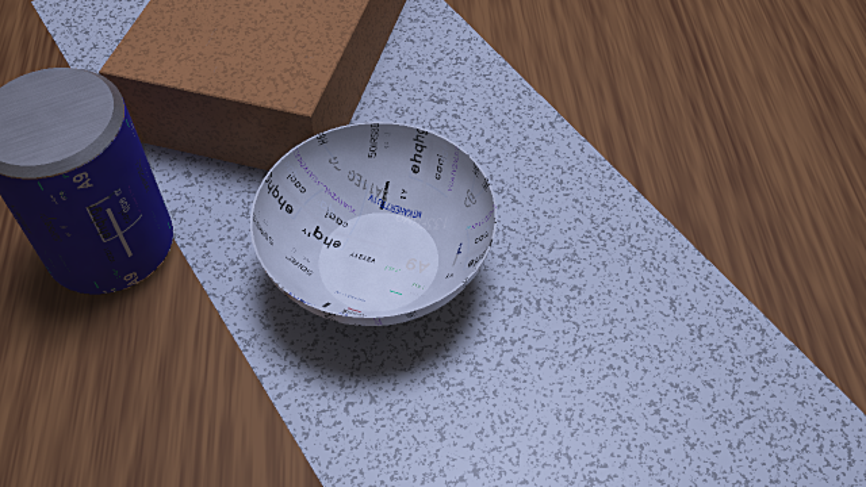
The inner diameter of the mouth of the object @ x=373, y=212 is 13 cm.
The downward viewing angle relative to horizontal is 54°.
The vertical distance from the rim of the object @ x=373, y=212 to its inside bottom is 4 cm.
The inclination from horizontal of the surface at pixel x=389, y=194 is 44°.
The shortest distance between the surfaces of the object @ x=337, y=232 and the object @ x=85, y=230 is 6 cm.
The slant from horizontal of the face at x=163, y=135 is 90°.
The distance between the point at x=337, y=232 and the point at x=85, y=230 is 14 cm.
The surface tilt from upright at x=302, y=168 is 24°.
